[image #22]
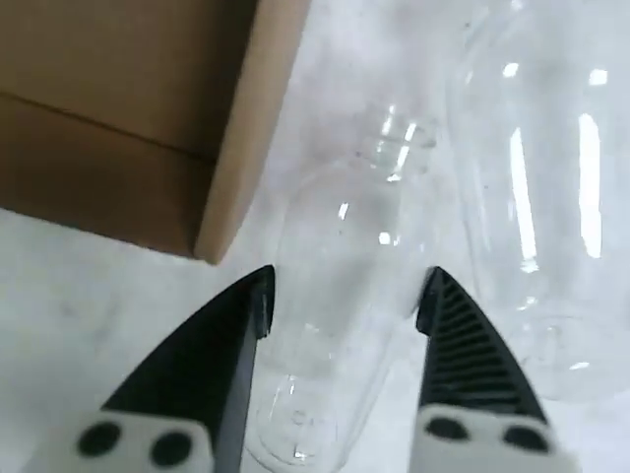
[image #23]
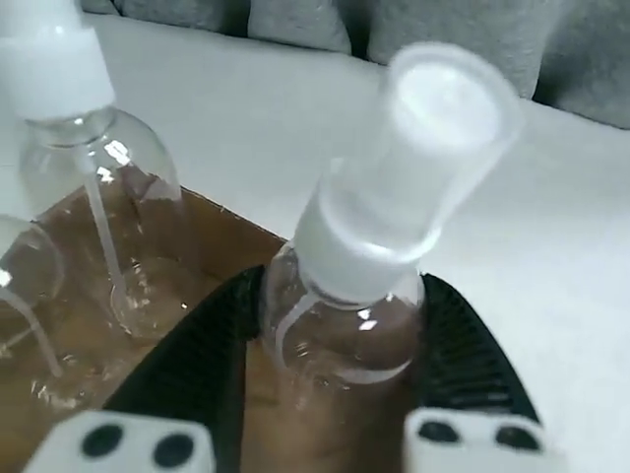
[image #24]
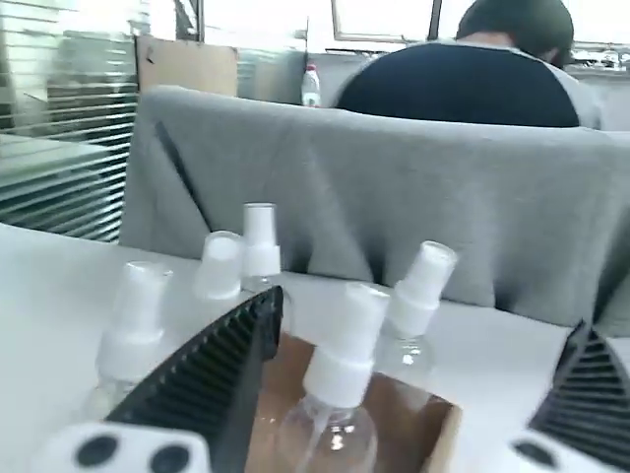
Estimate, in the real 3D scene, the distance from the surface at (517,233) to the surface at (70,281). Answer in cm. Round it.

Approximately 48 centimeters

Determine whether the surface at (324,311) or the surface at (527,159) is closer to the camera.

The surface at (527,159)

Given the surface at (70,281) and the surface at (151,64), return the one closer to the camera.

The surface at (70,281)

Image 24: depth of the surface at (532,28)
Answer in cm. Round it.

Approximately 70 centimeters

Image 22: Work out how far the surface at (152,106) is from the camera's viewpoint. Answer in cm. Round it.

Approximately 13 centimeters

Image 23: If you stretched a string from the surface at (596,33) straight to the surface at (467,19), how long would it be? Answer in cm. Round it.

Approximately 7 centimeters

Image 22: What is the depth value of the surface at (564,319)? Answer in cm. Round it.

Approximately 17 centimeters

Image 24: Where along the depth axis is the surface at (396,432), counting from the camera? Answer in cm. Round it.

Approximately 28 centimeters

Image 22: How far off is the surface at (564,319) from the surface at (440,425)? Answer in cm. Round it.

Approximately 11 centimeters

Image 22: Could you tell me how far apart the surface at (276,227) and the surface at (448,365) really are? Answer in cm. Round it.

Approximately 8 centimeters

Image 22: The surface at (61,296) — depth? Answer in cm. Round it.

Approximately 17 centimeters

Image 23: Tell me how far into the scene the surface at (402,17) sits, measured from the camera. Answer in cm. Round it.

Approximately 28 centimeters

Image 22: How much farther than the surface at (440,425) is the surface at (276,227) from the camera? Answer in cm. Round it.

Approximately 8 centimeters

